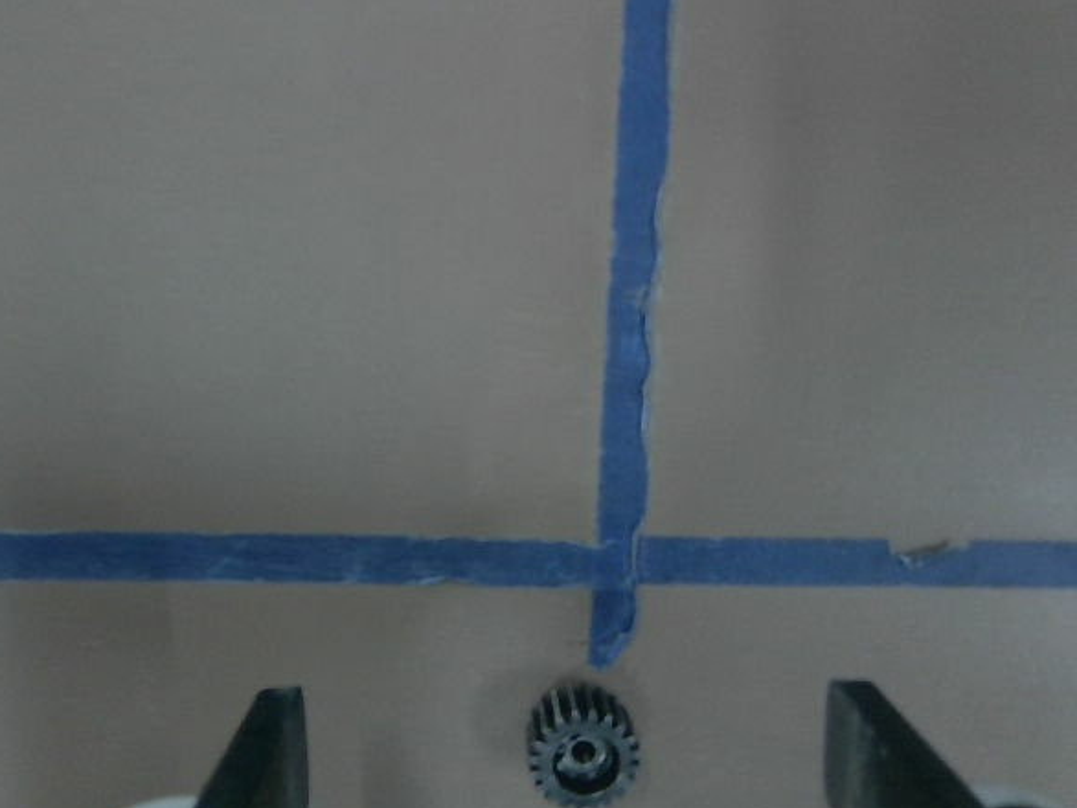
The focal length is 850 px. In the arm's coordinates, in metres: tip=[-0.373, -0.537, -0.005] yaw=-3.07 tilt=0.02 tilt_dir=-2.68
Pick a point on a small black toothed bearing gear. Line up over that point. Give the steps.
Small black toothed bearing gear: at (585, 750)
Going straight down, the gripper lands at: (554, 671)
Error right in the picture ≈ 0.006 m
Error up in the picture ≈ -0.016 m
Picture right, in the arm's axes = (cos(yaw), sin(yaw)) = (cos(-3.07), sin(-3.07)) = (-0.997, -0.072)
Picture up, in the arm's axes = (-sin(yaw), cos(yaw)) = (0.072, -0.997)
Move = error right × picture right + error up × picture up = 0.006 × (-0.997, -0.072) + (-0.016) × (0.072, -0.997) = (-0.007, 0.016) m
Target = tip + move = (-0.373, -0.537) + (-0.007, 0.016) = (-0.380, -0.521) m
Distance to move = √((-0.007)² + 0.016²) = 0.017 m
Lined up already (within 0.02 m)? 0.017 < 0.02, so yes
